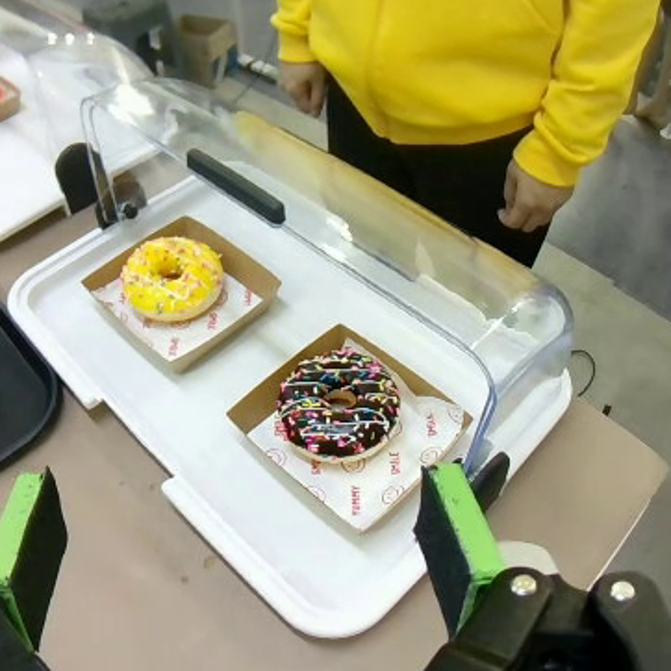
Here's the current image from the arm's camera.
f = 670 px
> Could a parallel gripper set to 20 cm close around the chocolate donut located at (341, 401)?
yes
